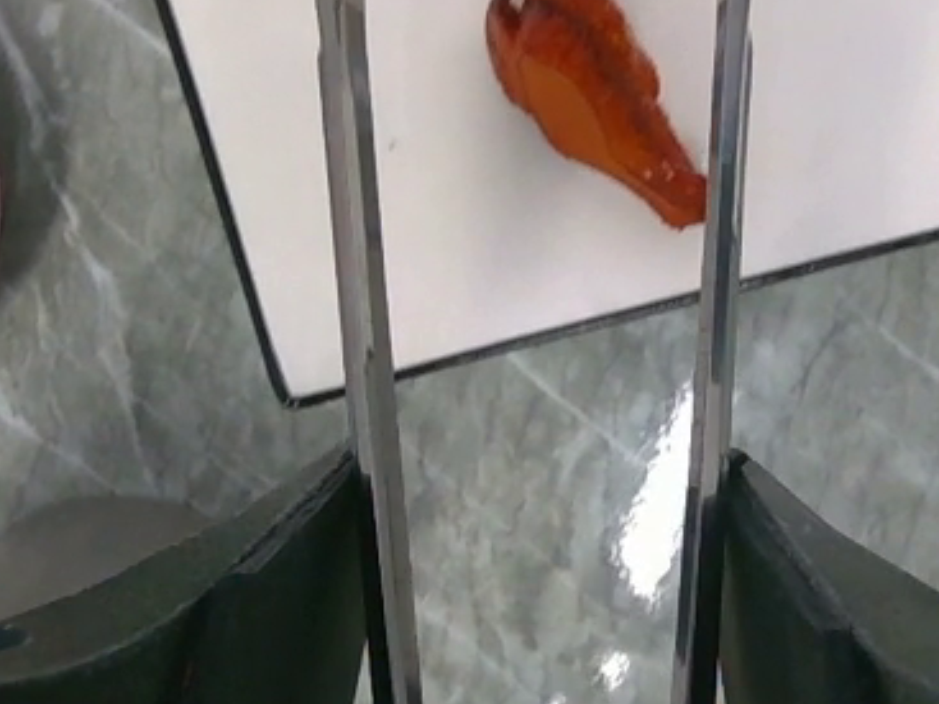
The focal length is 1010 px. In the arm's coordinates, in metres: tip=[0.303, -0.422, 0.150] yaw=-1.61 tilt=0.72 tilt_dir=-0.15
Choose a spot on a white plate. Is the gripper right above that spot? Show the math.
White plate: pixel (904, 88)
Where the gripper would land: (526, 339)
Offset right in the image ≈ 0.098 m
Offset up in the image ≈ 0.065 m
Image right, in the arm's axes = (cos(yaw), sin(yaw)) = (cos(-1.61), sin(-1.61)) = (-0.039, -0.999)
Image up, in the arm's axes = (-sin(yaw), cos(yaw)) = (0.999, -0.039)
Move = offset right × image right + offset up × image up = 0.098 × (-0.039, -0.999) + 0.065 × (0.999, -0.039) = (0.061, -0.100) m
New position = tip + move = (0.303, -0.422) + (0.061, -0.100) = (0.364, -0.522) m
Distance to move = √(0.061² + (-0.100)²) = 0.117 m
Lined up (within 0.02 m)? 0.117 ≥ 0.02, so no
